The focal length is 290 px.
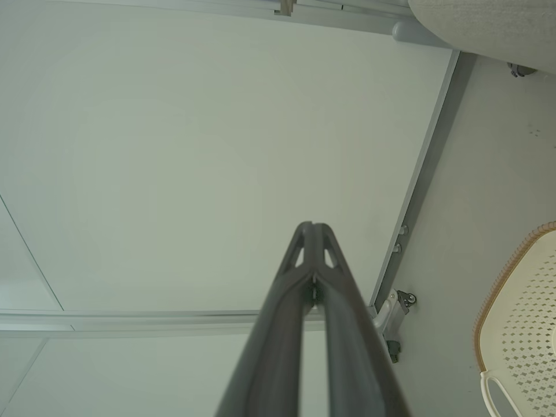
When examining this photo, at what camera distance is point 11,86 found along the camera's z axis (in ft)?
2.217

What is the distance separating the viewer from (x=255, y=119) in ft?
2.379

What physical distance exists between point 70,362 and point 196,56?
1.023 metres

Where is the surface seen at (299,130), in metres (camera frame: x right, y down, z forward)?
(0.058, -0.205, 0.740)

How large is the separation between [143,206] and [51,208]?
0.852 ft

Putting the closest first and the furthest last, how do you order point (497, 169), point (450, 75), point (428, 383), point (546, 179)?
point (546, 179) < point (497, 169) < point (450, 75) < point (428, 383)

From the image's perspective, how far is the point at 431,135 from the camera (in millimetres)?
753

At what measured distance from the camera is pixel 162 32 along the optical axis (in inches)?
24.57

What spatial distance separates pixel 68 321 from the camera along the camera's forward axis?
1.076 metres

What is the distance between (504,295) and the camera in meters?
0.405

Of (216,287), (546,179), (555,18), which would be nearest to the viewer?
(555,18)

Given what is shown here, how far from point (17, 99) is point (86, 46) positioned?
0.224m

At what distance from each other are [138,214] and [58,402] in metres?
0.605

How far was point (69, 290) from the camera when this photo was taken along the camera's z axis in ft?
3.409

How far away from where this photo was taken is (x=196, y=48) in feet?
2.104

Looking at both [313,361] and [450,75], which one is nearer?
[450,75]

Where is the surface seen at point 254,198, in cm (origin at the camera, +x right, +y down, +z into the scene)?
(-6.7, -3.0, 84.9)

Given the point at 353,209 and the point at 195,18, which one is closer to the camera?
the point at 195,18

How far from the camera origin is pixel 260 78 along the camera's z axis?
0.674 metres

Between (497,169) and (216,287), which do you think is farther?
(216,287)

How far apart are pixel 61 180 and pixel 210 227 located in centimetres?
41.0

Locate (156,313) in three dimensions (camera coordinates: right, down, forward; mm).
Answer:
(-450, 393, 1104)

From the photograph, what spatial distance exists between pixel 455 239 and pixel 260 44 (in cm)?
69.0
